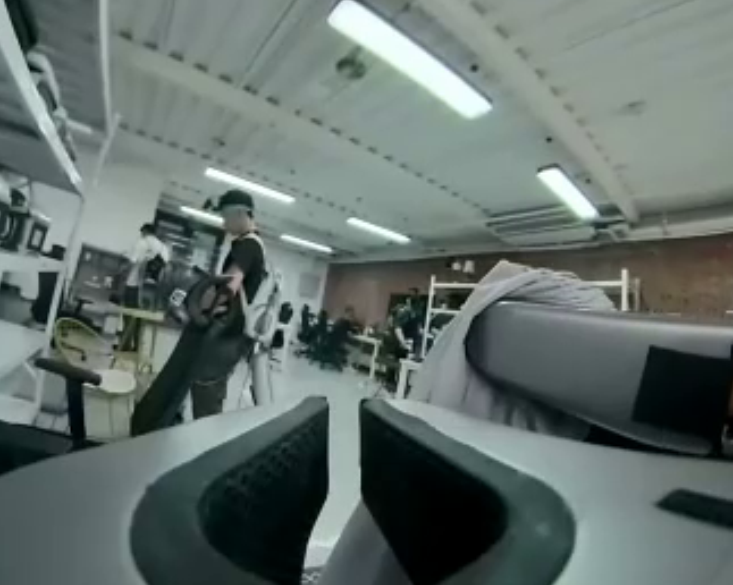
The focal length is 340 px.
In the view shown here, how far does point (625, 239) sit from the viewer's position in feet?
12.878

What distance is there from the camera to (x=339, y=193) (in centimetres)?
482.2

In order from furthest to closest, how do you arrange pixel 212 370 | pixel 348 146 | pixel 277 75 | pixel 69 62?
pixel 348 146 > pixel 277 75 > pixel 212 370 > pixel 69 62

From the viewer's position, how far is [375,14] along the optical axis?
4.491 feet

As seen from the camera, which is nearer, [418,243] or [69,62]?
[69,62]

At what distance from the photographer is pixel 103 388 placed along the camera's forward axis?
4.723ft

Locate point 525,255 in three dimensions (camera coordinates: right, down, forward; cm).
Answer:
(241.3, -51.5, 499.2)

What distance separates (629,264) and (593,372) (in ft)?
16.967

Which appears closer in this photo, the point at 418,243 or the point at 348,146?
the point at 348,146

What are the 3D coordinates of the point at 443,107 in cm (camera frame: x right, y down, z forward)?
(67.3, -152.7, 258.1)

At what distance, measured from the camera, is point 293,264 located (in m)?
4.964

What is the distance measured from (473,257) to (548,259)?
1110mm

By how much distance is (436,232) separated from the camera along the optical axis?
515.1 centimetres

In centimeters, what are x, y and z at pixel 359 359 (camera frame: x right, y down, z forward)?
(-9.9, 103.2, 531.2)

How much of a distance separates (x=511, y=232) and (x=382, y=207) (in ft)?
6.303

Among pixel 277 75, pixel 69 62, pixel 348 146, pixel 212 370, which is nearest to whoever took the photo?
pixel 69 62

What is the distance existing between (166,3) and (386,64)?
1686 millimetres

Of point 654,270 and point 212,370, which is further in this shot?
point 654,270

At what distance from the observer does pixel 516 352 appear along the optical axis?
0.326 feet

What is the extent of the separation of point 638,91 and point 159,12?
3.580m

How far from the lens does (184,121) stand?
3.288 metres

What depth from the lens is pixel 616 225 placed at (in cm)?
372.5

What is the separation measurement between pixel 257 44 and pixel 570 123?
256.7 cm
